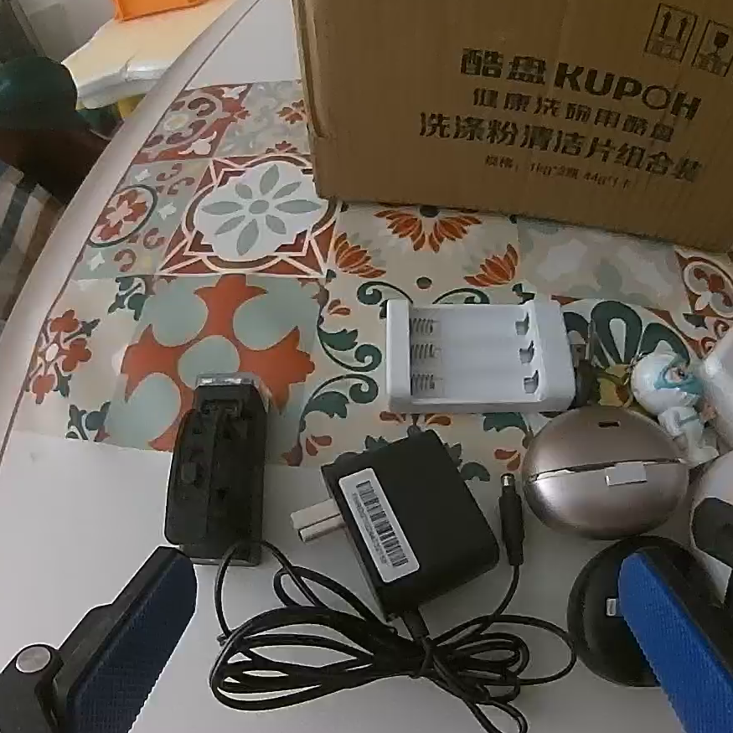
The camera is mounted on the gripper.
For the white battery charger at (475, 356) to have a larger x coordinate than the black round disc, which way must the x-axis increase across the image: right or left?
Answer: Left
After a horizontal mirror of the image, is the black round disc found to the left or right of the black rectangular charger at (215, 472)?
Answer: Left
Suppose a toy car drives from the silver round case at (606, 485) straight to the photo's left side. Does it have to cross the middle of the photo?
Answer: Yes
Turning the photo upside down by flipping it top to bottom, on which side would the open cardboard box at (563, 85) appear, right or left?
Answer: Right
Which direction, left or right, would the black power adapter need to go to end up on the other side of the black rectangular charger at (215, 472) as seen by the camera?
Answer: Left
